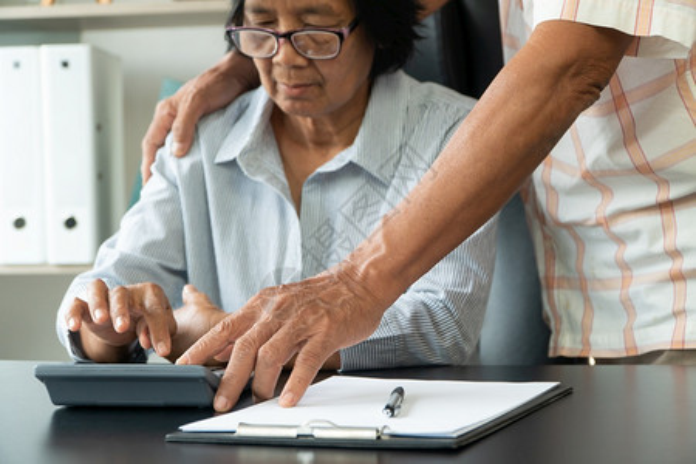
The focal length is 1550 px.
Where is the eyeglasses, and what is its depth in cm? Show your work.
Position in the image: (297, 37)
Endpoints: (229, 39), (347, 37)
Apparent size = √((347 − 229)² + (39 − 37)²) = 118 px
Real size ≈ 13.4 cm
Distance = focal length × real size ÷ apparent size = 1550 × 13.4 ÷ 118 = 176.0 cm
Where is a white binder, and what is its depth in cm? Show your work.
Position in the image: (79, 147)
Endpoints: (76, 263), (82, 44)
Apparent size = √((82 − 76)² + (263 − 44)²) = 219 px
Real size ≈ 35.4 cm
Distance = focal length × real size ÷ apparent size = 1550 × 35.4 ÷ 219 = 250.5 cm
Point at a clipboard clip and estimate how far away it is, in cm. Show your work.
Position in the image: (308, 430)
Endpoints: (237, 430), (381, 432)
Apparent size = √((381 − 237)² + (432 − 430)²) = 144 px
Real size ≈ 10.5 cm
Distance = focal length × real size ÷ apparent size = 1550 × 10.5 ÷ 144 = 113.0 cm
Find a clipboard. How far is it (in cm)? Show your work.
Position in the image: (373, 429)
Endpoints: (166, 438), (571, 392)
Apparent size = √((571 − 166)² + (438 − 392)²) = 408 px
Real size ≈ 29.9 cm
Distance = focal length × real size ÷ apparent size = 1550 × 29.9 ÷ 408 = 113.6 cm
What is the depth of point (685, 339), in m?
1.572
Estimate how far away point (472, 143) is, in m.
1.331
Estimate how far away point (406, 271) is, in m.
1.340
